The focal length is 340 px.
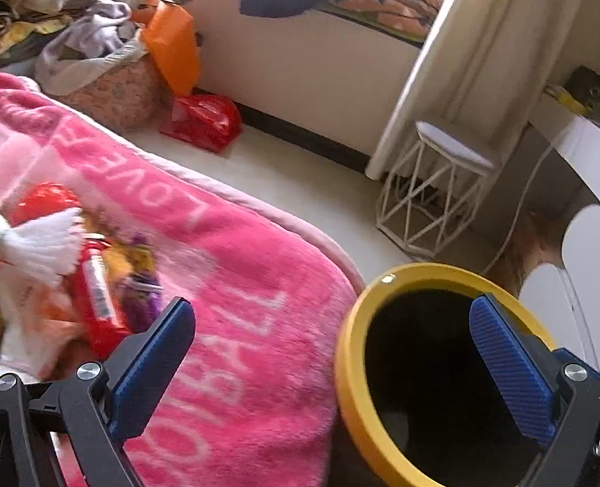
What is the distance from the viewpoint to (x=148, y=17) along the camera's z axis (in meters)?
1.107

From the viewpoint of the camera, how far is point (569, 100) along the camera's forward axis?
82.9cm

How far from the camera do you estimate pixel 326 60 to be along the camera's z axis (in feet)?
4.198

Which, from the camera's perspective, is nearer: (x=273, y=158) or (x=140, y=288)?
(x=140, y=288)

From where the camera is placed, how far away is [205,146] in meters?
1.363

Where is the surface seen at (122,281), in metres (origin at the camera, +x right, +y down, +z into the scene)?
(-0.147, 0.034, 0.249)

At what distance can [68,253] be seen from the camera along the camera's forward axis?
179 mm

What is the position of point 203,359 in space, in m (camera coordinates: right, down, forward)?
(-0.072, 0.087, 0.233)

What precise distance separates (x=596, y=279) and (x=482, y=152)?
641mm

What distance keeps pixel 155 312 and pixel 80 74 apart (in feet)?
4.136

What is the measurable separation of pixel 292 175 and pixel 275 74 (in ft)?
1.594

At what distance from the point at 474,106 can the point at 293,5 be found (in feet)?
2.763

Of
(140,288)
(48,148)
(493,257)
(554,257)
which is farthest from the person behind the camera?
(493,257)

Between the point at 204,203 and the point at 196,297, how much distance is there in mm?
114

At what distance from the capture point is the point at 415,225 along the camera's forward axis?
4.279 ft

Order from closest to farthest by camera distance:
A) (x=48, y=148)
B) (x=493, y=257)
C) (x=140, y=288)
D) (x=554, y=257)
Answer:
(x=140, y=288) → (x=48, y=148) → (x=554, y=257) → (x=493, y=257)

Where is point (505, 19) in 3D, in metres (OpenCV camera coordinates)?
(0.741, -0.806, 0.850)

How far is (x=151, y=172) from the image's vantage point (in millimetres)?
359

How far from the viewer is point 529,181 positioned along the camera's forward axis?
108.3cm

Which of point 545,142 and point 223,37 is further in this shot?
point 223,37

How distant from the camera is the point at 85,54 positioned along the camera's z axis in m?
0.972

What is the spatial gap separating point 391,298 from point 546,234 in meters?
1.039

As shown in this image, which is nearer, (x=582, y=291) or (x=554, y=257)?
(x=582, y=291)
